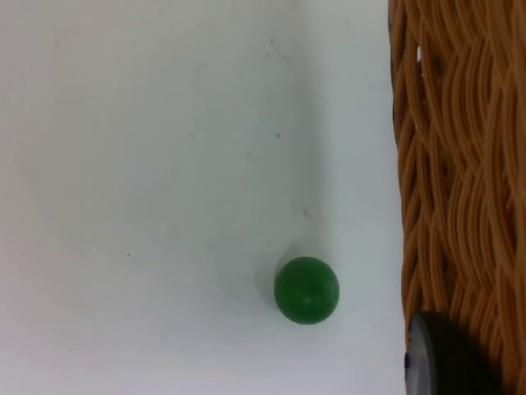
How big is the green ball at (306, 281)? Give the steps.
Physical size ≈ 4.4 cm
Endpoints: (306, 257), (306, 324)
Size in pixels = 324 - 257 = 67 px
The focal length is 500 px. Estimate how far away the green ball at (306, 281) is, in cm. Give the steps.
Depth = focal length × physical size / size in pixels = 500 × 4.4 / 67 = 32.8 cm
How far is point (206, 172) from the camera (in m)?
0.335
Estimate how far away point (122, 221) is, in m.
0.307
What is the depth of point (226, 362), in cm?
32.3
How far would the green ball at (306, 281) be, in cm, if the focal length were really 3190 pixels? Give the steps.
Depth = focal length × physical size / size in pixels = 3190 × 4.4 / 67 = 209.5 cm
